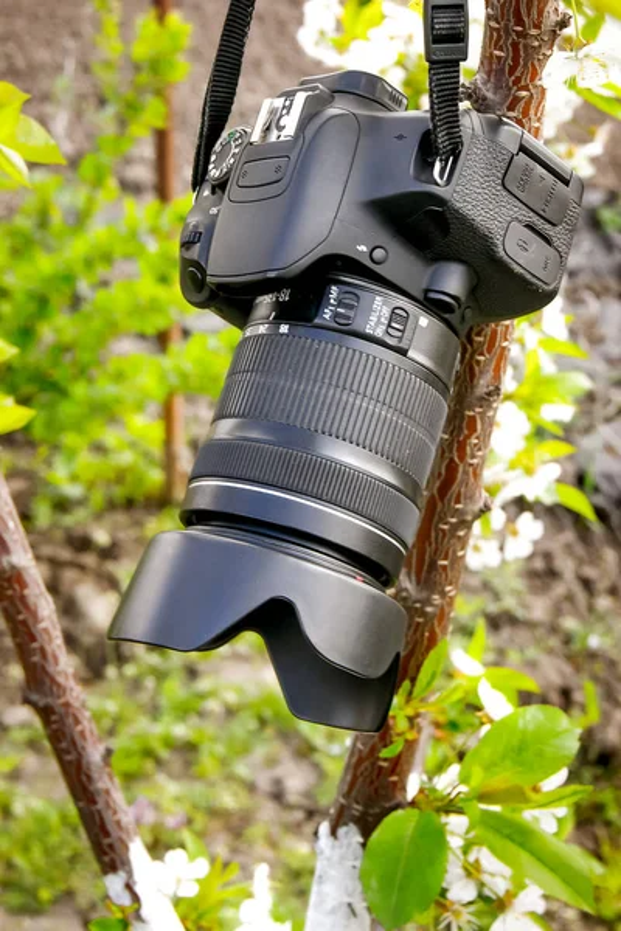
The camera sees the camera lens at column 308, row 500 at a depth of 49 cm.
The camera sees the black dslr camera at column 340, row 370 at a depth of 50 cm.
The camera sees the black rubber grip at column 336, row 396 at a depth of 50 cm.
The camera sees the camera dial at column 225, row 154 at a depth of 54 cm.
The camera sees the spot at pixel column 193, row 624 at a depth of 48 cm.
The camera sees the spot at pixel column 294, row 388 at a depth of 50 cm.
